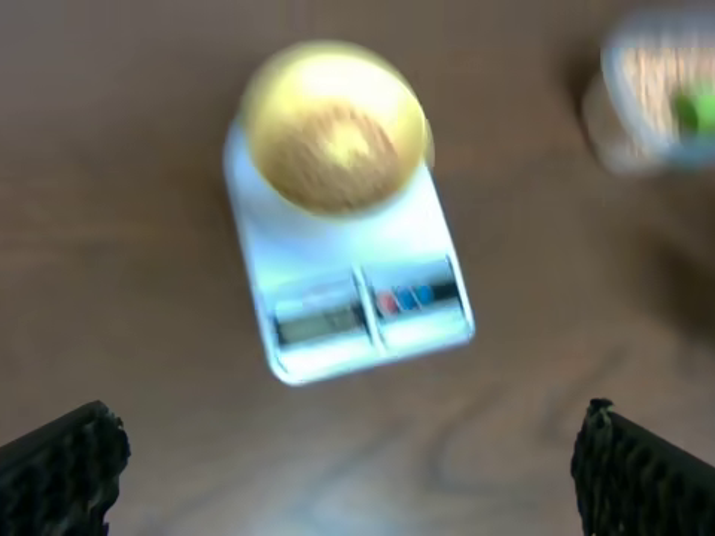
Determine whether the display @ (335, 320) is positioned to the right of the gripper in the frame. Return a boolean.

false

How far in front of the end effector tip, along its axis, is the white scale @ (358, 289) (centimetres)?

23.8 centimetres

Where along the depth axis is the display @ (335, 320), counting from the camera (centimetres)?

34.5 centimetres

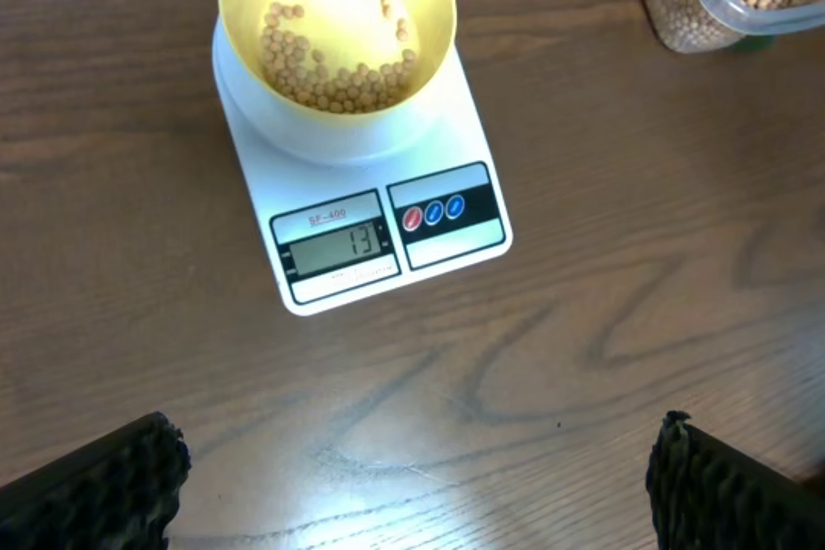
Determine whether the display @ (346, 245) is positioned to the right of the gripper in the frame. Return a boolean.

false

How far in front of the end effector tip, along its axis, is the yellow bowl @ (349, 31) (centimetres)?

25.4 centimetres

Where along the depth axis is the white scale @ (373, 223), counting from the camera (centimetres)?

30.7 centimetres

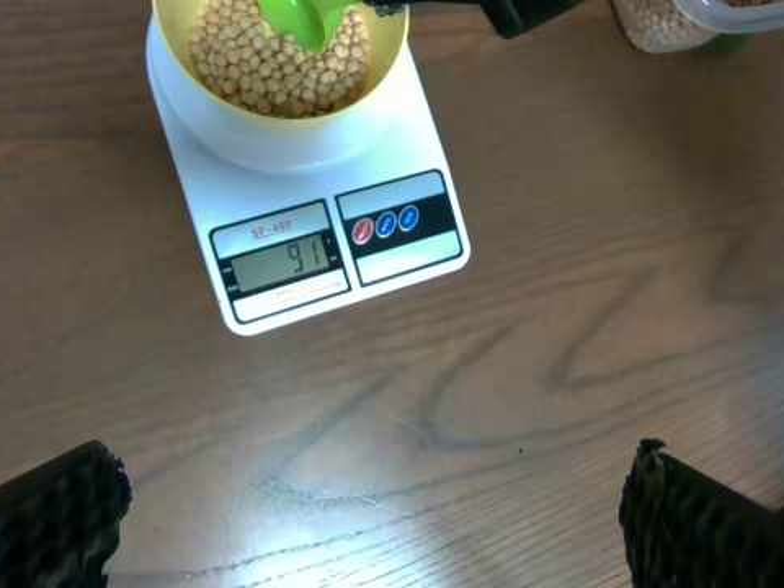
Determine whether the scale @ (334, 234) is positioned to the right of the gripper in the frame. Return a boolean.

false

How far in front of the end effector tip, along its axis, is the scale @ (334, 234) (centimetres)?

22.1 centimetres

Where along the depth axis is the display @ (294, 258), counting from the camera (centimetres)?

30.4 centimetres

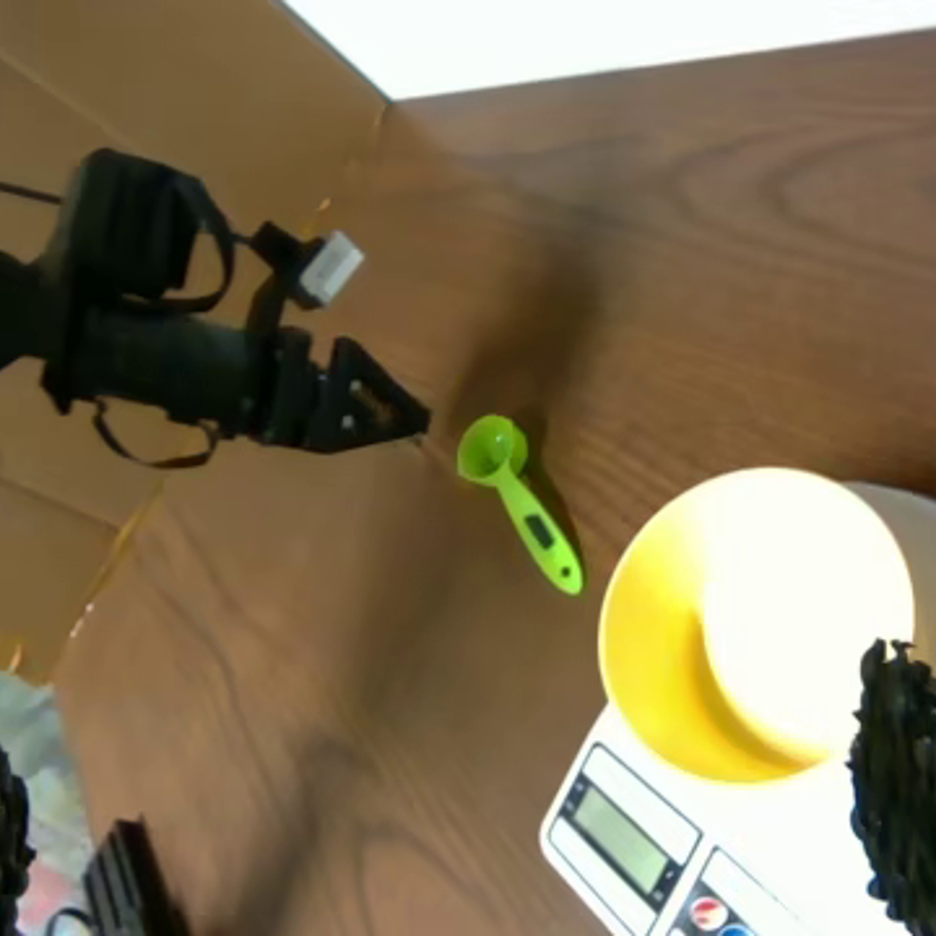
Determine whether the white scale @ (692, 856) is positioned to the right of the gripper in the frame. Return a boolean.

true

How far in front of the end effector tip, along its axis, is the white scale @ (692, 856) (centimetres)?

17.5 centimetres

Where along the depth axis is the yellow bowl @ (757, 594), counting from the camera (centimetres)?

34.5 centimetres

